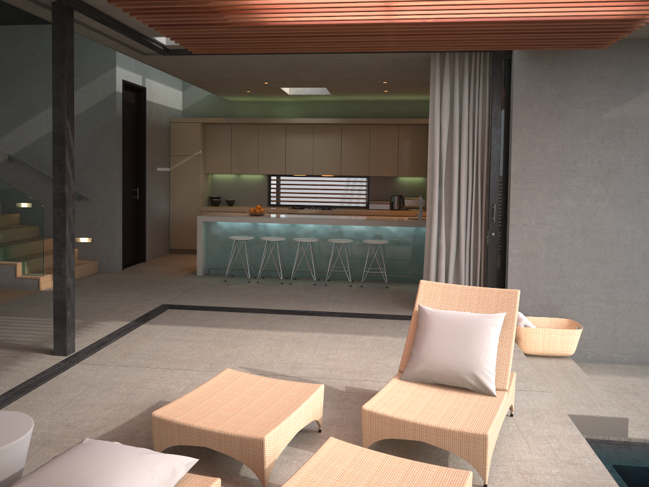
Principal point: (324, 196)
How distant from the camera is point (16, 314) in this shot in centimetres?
604

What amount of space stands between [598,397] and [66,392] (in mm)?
4063

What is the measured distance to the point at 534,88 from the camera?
18.6 feet

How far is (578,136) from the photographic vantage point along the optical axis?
222 inches

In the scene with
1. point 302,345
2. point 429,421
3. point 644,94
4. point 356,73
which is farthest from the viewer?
point 356,73

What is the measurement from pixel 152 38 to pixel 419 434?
4.68 m

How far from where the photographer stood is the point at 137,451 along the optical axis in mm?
2315

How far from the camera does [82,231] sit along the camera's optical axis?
28.4ft

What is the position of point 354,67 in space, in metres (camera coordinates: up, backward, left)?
(1.67, -7.27, -0.39)

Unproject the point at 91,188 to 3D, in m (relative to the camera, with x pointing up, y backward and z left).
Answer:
(0.13, -8.61, 3.58)

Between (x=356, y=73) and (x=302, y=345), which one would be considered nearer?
(x=302, y=345)

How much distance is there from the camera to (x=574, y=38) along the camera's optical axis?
4.85 meters

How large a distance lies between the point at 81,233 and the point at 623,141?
749 cm

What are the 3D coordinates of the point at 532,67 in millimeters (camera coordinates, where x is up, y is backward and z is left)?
(1306, -5678, -2104)

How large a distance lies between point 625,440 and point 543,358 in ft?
4.34

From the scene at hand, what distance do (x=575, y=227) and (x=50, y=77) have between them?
7.69 meters

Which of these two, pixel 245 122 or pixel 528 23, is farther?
pixel 245 122

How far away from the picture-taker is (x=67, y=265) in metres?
4.70

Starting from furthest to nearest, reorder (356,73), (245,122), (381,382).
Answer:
(245,122)
(356,73)
(381,382)

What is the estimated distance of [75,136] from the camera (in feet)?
28.3

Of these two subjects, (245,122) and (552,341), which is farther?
(245,122)

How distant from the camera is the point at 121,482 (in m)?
2.11

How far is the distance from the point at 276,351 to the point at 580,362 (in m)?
3.16
